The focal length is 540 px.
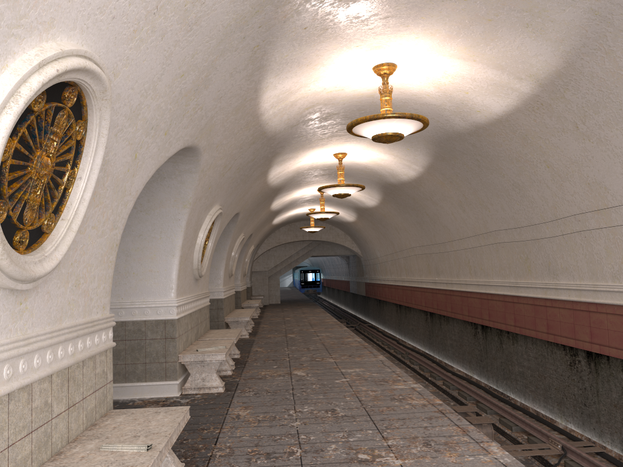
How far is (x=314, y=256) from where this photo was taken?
2904 centimetres

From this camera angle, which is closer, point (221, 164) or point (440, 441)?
point (440, 441)

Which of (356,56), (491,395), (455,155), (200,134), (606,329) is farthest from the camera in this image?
(491,395)

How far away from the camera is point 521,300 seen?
31.2 feet

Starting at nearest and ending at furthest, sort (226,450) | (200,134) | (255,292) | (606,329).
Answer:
(226,450), (200,134), (606,329), (255,292)

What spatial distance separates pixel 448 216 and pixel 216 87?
8310 millimetres

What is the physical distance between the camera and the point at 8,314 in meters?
2.63

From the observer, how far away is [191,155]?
5.93 m

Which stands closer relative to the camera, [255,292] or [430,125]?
[430,125]

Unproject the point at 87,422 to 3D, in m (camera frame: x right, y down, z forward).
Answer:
(-1.52, 1.29, 3.67)

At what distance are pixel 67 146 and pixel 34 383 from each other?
4.23 ft

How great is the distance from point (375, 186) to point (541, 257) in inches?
248

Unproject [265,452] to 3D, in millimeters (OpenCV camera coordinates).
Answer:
(-389, 1854, 4572)

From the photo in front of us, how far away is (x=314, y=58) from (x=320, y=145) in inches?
178

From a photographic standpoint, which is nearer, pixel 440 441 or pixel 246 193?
pixel 440 441

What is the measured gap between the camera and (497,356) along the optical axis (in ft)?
35.7

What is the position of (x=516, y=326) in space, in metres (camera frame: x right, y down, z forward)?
(3.70, 1.67, 9.72)

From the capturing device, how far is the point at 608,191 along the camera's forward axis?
651 centimetres

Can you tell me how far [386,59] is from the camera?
6.44 metres

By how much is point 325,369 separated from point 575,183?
176 inches

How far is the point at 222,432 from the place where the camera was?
5.21 m

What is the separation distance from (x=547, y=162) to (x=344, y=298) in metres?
29.4

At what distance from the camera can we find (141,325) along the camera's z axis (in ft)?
22.6
